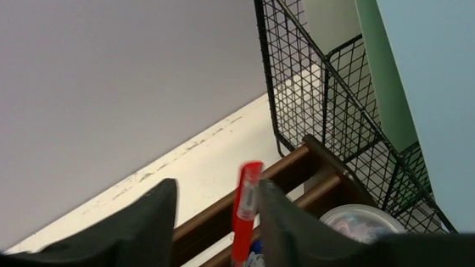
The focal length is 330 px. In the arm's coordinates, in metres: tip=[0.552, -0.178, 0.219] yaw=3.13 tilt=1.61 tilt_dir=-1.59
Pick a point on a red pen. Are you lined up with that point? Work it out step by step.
Red pen: pixel (242, 231)
Going straight down, the gripper lands at: (236, 237)
Offset right in the image ≈ 0.004 m
Offset up in the image ≈ 0.000 m
Image right, in the arm's axes = (cos(yaw), sin(yaw)) = (cos(3.13), sin(3.13)) = (-1.000, 0.012)
Image up, in the arm's axes = (-sin(yaw), cos(yaw)) = (-0.012, -1.000)
Move = offset right * image right + offset up * image up = 0.004 * (-1.000, 0.012) + 0.000 * (-0.012, -1.000) = (-0.004, 0.000) m
New position = tip + move = (0.552, -0.178) + (-0.004, 0.000) = (0.548, -0.178) m
Length of the move = sqrt((-0.004)^2 + 0.000^2) = 0.004 m
Lined up (within 0.02 m)? 0.004 < 0.02, so yes
